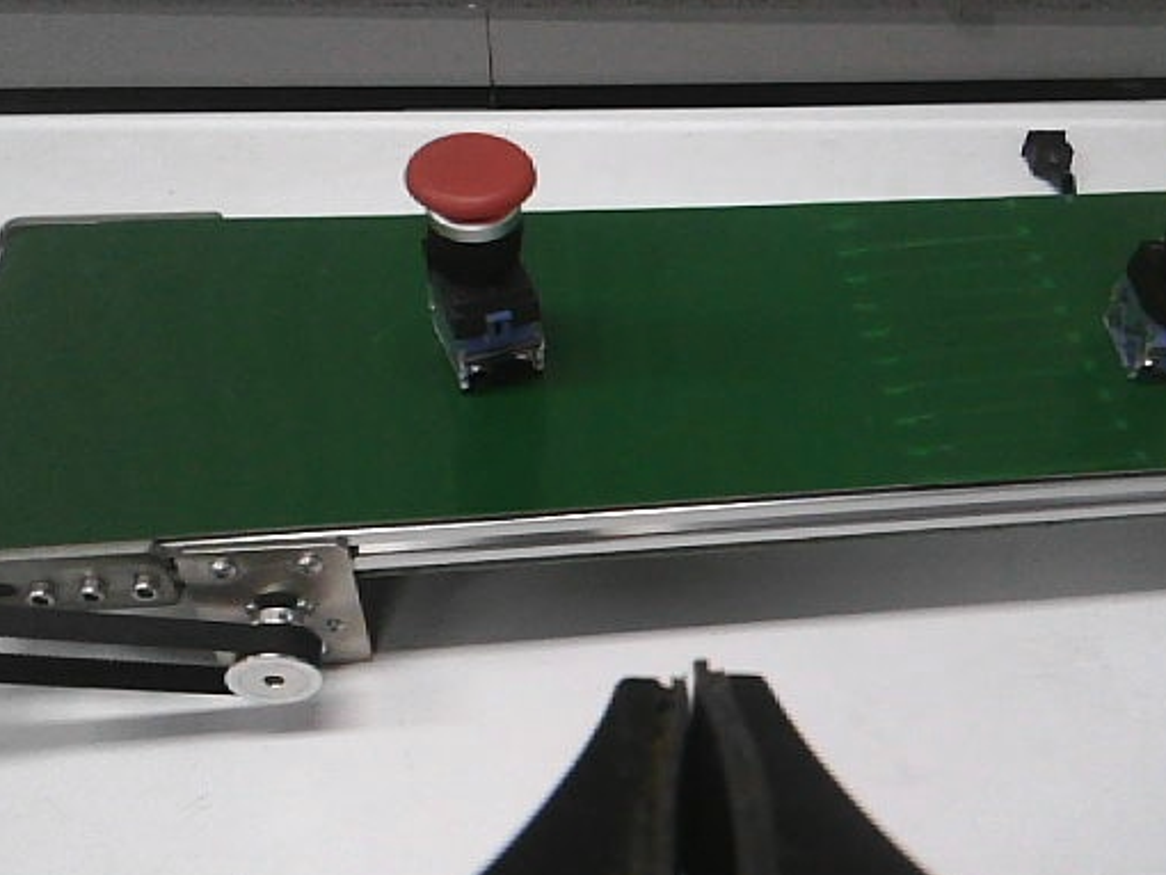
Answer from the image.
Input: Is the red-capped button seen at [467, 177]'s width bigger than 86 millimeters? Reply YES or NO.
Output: NO.
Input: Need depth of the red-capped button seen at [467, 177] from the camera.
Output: I'd estimate 0.321 meters.
